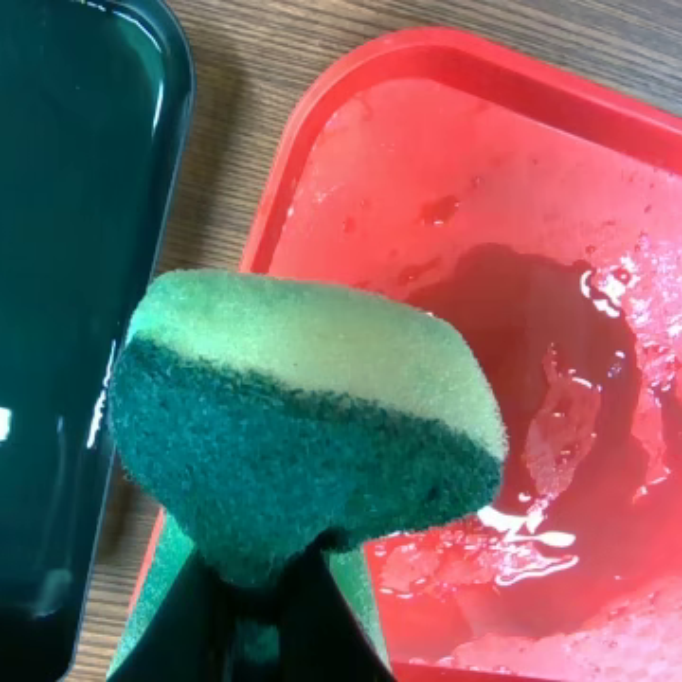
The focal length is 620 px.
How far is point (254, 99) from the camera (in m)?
0.204
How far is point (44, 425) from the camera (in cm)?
24.3
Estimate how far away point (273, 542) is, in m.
0.075
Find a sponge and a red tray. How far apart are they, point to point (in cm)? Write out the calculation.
Sponge: pixel (309, 432), depth ~ 7.2 cm
Red tray: pixel (633, 256), depth ~ 24.1 cm
Offset in the image plane ~ 14.9 cm
Depth offset = 24.1 - 7.2 = 16.9 cm
Total distance = sqrt(offset in the image plane**2 + depth offset**2) = sqrt(14.9**2 + 16.9**2) = 22.5 cm
